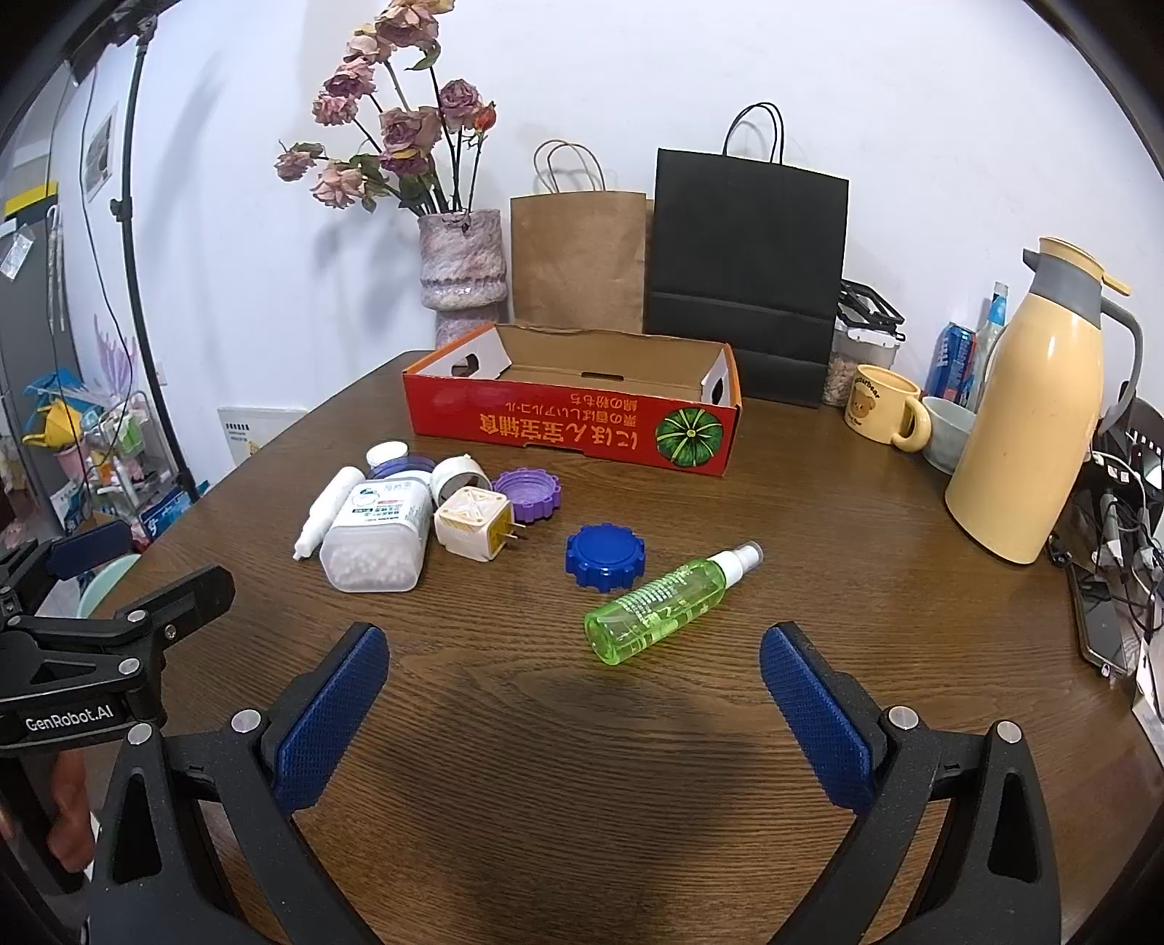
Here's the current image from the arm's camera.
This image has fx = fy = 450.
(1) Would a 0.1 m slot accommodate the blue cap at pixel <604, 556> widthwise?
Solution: Yes
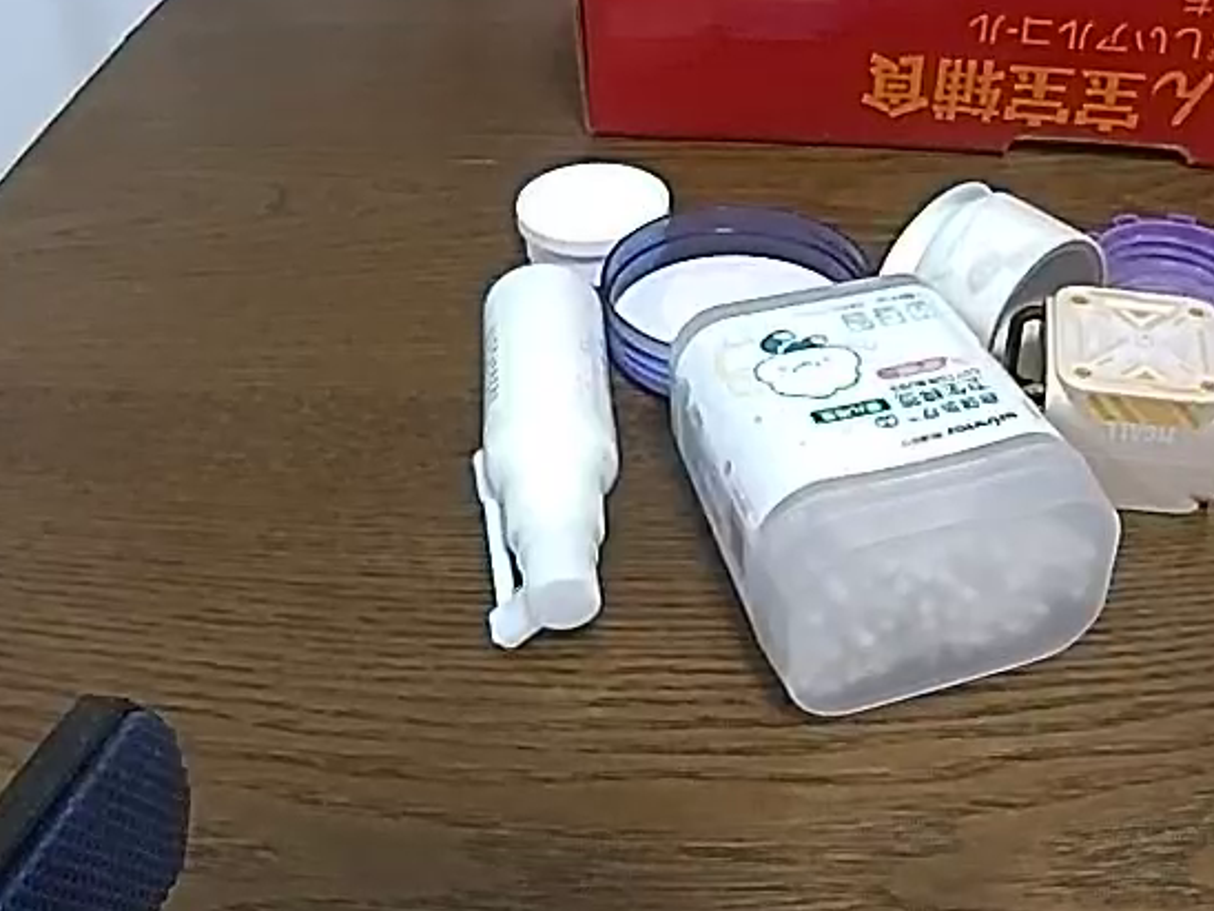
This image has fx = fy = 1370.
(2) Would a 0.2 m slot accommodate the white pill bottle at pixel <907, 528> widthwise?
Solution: Yes
